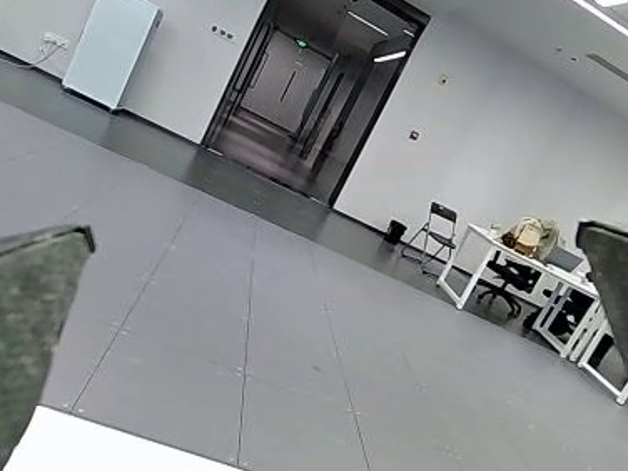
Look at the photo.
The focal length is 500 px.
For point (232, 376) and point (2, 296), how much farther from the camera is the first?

197.1 cm.

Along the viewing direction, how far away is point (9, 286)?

7.6 cm.

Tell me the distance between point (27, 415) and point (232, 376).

205.0 cm.

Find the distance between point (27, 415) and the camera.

8.2 cm.

